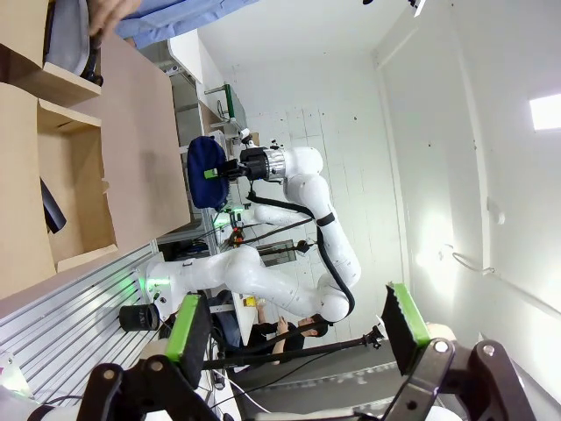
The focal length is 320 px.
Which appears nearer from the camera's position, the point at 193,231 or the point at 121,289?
the point at 121,289

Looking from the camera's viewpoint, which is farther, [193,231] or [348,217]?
[348,217]

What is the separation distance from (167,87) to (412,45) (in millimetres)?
2570

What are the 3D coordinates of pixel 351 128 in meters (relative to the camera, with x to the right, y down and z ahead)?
(0.829, -1.021, 3.585)

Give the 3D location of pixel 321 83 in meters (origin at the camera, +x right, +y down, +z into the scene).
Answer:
(0.481, -1.556, 3.524)

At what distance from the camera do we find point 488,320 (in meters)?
2.107

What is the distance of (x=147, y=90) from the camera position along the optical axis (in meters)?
0.924

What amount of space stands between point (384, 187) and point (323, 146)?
2.900ft

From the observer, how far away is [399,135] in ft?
11.064

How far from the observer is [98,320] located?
2.321 feet

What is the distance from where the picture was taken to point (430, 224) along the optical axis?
2988 mm

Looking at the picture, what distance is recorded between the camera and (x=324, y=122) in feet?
11.713

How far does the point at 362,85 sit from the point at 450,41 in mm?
1562

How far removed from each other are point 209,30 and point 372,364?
3.800 metres

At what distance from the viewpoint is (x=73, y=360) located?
0.564 m

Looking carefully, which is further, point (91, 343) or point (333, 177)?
point (333, 177)

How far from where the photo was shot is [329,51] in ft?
11.055

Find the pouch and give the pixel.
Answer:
(202, 167)
